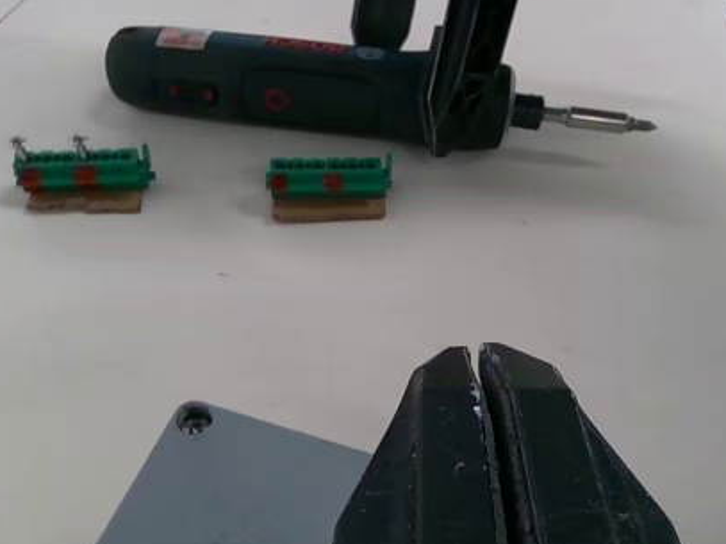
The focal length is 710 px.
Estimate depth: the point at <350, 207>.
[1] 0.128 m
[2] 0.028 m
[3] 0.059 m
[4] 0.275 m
4
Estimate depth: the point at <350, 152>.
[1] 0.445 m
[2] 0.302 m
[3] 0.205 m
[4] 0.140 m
2
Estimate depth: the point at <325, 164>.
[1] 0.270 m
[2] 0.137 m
1
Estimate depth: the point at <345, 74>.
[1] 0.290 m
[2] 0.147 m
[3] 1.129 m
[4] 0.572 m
1
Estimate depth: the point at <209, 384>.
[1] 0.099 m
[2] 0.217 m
2
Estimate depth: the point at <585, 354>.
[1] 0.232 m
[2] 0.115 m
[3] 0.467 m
1
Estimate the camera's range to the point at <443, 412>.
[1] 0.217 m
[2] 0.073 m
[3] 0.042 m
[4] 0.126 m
2
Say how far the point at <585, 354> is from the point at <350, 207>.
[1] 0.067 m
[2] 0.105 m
2
